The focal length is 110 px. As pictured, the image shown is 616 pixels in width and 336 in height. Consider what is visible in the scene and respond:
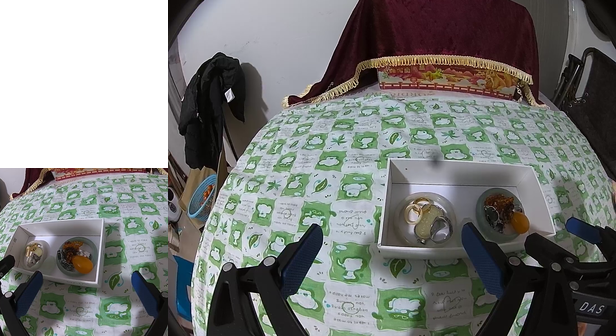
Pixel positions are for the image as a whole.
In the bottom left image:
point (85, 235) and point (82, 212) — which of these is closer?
point (85, 235)

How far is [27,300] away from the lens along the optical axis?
0.233 ft

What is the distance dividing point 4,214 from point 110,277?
1.679 feet

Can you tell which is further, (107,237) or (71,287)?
(107,237)

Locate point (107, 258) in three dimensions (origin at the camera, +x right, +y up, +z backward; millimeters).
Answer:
(37, -10, -171)

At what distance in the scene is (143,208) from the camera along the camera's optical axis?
19.7 centimetres

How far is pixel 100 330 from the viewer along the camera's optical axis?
0.393ft

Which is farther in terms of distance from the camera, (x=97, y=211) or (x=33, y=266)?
(x=97, y=211)

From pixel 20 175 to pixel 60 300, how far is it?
35.36 inches

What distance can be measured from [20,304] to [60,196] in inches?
12.38

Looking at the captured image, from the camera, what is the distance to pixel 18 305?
56mm

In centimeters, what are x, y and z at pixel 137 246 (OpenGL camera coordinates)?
(8.8, 0.8, -16.4)

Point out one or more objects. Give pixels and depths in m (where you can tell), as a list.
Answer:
- white box (59, 229): 0.195 m
- amber-orange stone (82, 264): 0.154 m
- grey-green bangle (94, 248)

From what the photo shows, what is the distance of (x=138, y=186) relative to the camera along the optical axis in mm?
239

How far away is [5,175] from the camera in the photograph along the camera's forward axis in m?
0.541

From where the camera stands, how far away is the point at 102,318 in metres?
0.129

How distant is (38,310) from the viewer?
153 millimetres

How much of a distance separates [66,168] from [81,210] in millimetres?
279
